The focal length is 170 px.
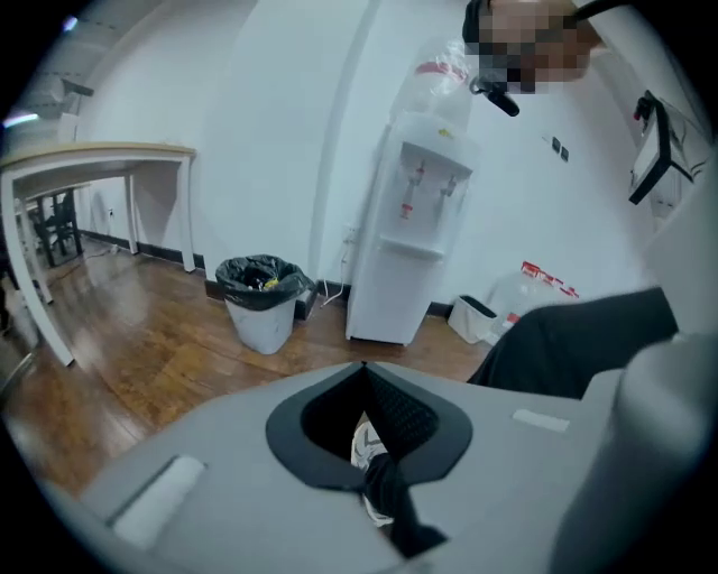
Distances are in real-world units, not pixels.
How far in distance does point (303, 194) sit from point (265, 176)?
0.520 feet

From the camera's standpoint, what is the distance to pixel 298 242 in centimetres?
59.6

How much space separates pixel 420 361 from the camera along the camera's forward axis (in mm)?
689

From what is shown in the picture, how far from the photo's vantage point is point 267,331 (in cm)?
50.0

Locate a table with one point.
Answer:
(89, 167)

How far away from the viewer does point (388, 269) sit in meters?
0.57

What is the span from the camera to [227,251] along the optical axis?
0.60 m

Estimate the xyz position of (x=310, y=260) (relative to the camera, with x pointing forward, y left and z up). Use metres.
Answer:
(0.668, 0.208, 0.096)

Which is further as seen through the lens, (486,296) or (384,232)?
(486,296)

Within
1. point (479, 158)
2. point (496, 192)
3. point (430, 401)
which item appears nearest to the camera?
point (430, 401)

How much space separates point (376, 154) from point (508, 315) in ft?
3.57

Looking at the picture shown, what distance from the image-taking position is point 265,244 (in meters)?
0.59

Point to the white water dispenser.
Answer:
(410, 241)

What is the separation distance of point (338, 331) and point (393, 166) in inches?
26.31

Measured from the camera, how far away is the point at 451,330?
93.0 centimetres

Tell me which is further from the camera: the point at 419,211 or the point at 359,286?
the point at 359,286

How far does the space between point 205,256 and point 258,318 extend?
1.572 feet

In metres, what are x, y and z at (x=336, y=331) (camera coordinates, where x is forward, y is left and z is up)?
(0.742, 0.114, -0.213)

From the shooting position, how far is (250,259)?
53.2 centimetres
